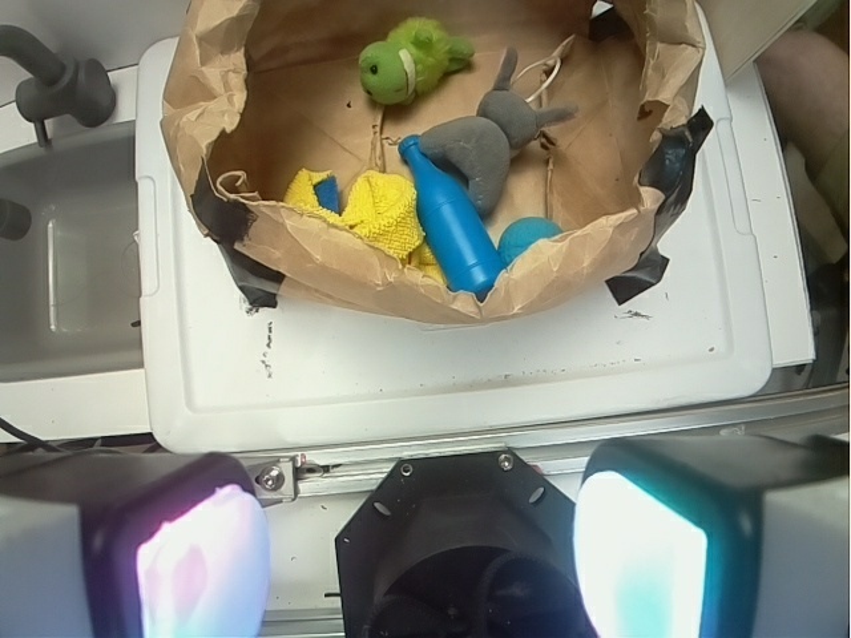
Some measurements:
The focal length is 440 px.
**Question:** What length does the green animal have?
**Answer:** 6.2 centimeters.

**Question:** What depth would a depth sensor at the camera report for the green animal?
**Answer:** 25.2 centimeters.

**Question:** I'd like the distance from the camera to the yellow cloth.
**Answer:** 24.3 centimeters.

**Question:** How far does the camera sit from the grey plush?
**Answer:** 24.6 centimeters.

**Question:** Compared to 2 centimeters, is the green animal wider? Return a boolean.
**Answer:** True

